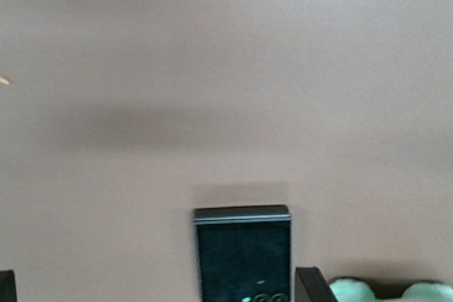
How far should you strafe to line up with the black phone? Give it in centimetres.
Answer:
5.4 cm right, roughly.
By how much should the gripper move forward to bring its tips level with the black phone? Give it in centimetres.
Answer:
It's 18.5 cm.
